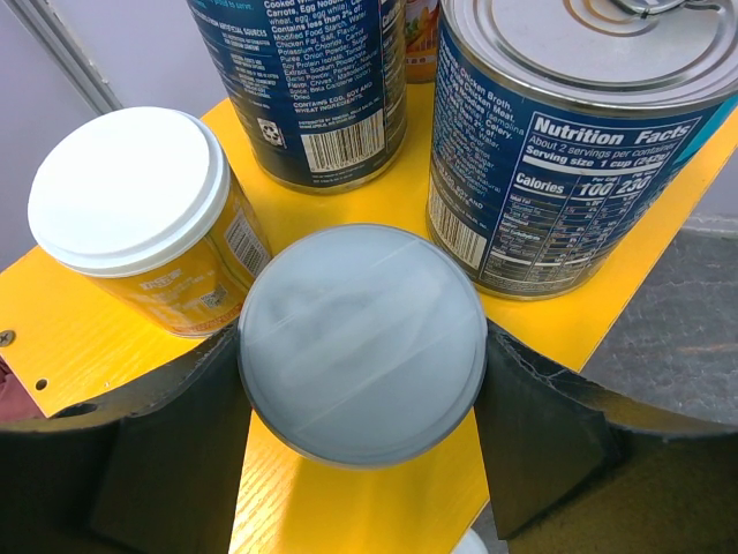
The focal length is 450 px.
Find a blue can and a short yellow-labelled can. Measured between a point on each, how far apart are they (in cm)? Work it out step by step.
Blue can: pixel (311, 69), depth ≈ 16.1 cm
Short yellow-labelled can: pixel (140, 204), depth ≈ 14.2 cm
Offset across the image ≈ 7.3 cm
Depth offset = 16.1 - 14.2 = 1.9 cm
Straight-line distance = sqrt(offset across the image^2 + depth offset^2) = sqrt(7.3^2 + 1.9^2) = 7.5 cm
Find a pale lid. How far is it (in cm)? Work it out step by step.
Position in the image: (362, 328)
Opposite edges: (240, 346), (484, 346)
Span in the image = 484 - 240 = 244 px
Real span ≈ 6.6 cm
Distance from the camera = focal length * real span / span in the image = 450 * 6.6 / 244 = 12.2 cm
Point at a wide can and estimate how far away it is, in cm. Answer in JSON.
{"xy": [574, 104], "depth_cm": 10.0}
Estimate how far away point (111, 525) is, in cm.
6.5
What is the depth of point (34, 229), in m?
0.143
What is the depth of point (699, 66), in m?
0.103
